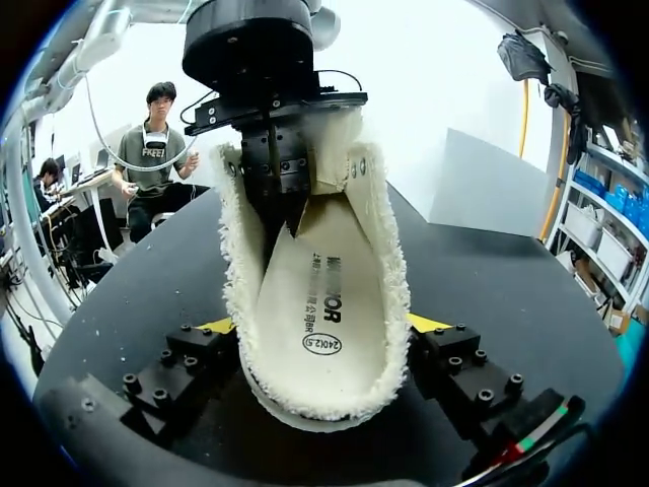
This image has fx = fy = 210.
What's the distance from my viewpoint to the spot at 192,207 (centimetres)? 28.5
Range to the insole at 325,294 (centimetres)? 10.8
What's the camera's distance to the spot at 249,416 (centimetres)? 7.3
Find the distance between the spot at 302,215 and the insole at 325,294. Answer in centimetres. 7.0
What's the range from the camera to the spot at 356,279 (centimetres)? 11.6
